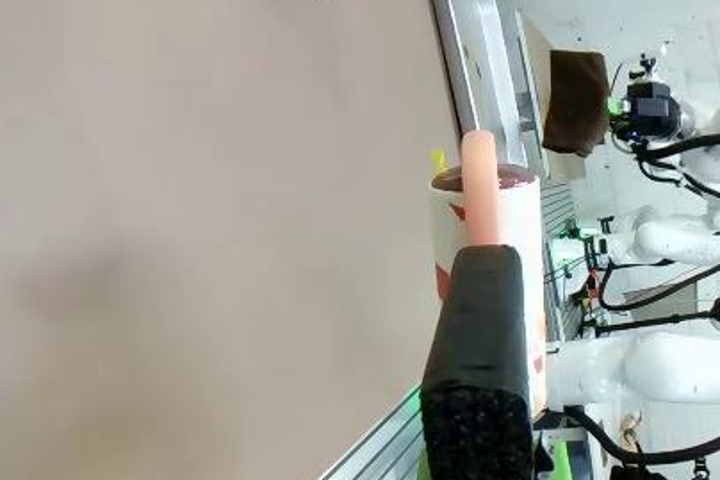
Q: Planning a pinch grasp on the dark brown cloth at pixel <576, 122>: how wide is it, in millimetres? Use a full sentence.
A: From the image, the width of the dark brown cloth at pixel <576, 122> is estimated at 80 mm.
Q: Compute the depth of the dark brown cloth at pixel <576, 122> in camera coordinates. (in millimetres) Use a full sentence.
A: From where the picture was taken, the dark brown cloth at pixel <576, 122> is about 879 mm away.
